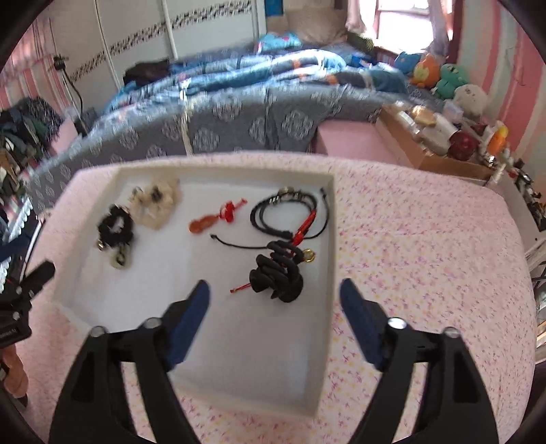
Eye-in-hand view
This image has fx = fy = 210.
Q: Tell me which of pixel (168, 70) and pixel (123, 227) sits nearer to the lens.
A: pixel (123, 227)
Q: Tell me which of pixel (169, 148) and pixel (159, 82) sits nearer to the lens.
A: pixel (169, 148)
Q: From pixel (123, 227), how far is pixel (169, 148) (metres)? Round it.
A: 0.45
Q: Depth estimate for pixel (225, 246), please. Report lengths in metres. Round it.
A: 0.22
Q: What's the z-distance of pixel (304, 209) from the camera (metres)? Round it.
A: 0.24
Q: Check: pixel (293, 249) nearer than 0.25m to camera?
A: Yes
